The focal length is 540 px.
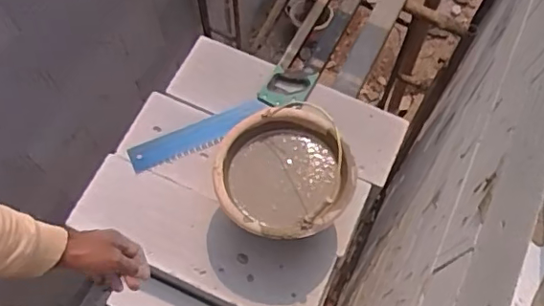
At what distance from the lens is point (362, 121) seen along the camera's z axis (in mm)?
1434

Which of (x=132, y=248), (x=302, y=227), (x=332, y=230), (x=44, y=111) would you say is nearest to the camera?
(x=132, y=248)

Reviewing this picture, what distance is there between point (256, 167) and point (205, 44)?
0.475m

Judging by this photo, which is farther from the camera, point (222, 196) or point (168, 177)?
point (168, 177)

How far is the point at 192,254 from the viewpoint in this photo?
50.76 inches

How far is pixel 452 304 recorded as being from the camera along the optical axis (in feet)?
2.571

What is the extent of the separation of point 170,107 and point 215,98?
127 mm

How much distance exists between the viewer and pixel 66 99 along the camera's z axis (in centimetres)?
223.8

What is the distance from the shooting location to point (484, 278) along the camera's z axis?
70.2 centimetres

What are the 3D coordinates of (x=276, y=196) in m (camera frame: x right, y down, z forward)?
(0.009, 0.096, 1.193)

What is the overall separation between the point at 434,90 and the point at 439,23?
18.04 inches

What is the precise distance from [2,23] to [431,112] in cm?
185.0

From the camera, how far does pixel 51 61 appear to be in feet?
6.853

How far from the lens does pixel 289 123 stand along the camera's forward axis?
4.008ft

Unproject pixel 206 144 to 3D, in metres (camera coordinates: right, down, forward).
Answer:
(-0.169, -0.021, 1.396)

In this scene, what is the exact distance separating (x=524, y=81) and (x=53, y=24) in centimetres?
170.3

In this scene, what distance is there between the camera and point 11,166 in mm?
2074

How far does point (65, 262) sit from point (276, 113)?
25.78 inches

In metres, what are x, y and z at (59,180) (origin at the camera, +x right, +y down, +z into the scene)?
(-0.926, 0.119, 2.372)

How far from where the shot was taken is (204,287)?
4.163 feet

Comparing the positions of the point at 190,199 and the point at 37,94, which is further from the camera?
the point at 37,94

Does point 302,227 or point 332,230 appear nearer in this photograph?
point 302,227

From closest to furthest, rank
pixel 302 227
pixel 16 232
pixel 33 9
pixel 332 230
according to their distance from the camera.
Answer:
pixel 16 232 → pixel 302 227 → pixel 332 230 → pixel 33 9
